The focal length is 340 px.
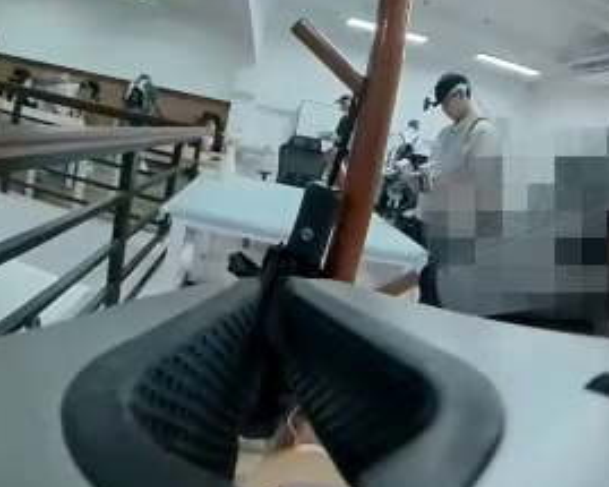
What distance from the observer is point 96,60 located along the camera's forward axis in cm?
531.9

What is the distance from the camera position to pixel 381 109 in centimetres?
31.2

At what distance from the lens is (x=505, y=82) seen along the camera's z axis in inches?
226.32

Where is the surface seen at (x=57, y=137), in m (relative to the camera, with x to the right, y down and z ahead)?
(-0.581, -0.207, 0.660)

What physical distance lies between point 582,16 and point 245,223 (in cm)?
590.2

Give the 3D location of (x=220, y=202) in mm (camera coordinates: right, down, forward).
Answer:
(-394, -180, 1592)

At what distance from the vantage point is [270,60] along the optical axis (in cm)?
573.5

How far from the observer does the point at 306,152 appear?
405.9cm

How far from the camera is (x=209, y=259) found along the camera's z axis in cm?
312.1

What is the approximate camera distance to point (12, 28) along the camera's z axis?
4488 mm

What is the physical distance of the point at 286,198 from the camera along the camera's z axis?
6.754ft

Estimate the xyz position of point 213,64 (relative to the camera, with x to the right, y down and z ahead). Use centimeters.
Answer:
(-179.5, -340.2, 582.7)

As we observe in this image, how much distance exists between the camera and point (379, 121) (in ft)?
1.034
